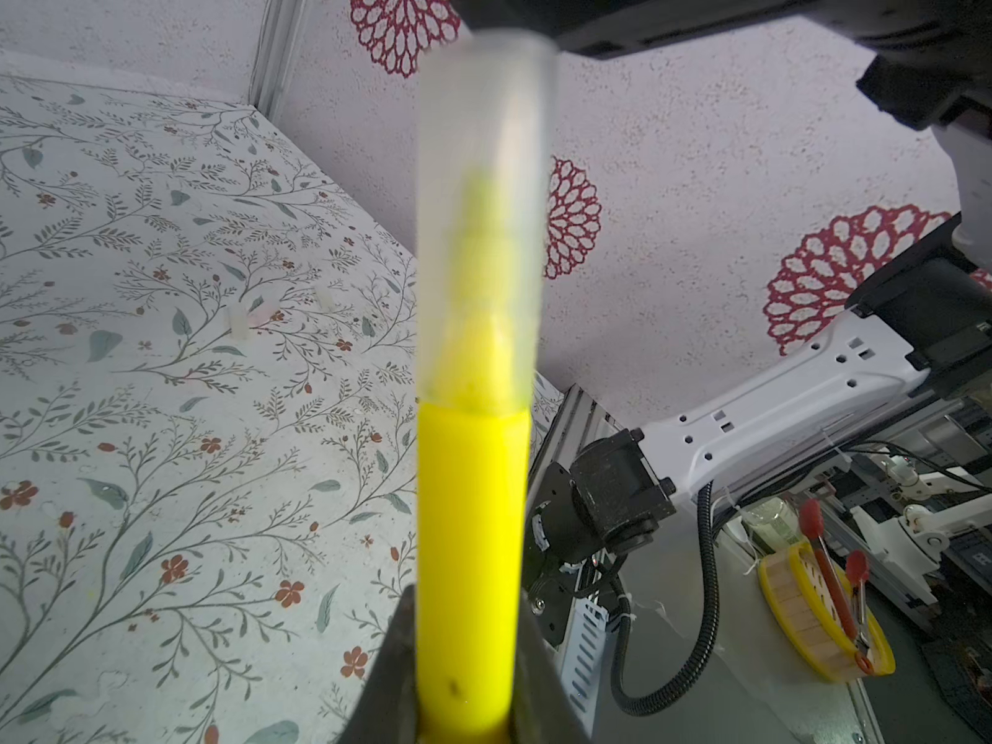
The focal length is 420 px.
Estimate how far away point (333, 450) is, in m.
0.384
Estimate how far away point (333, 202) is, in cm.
65.7
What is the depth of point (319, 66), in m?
0.704
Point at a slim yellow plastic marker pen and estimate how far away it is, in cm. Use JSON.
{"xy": [469, 566], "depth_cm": 5.4}
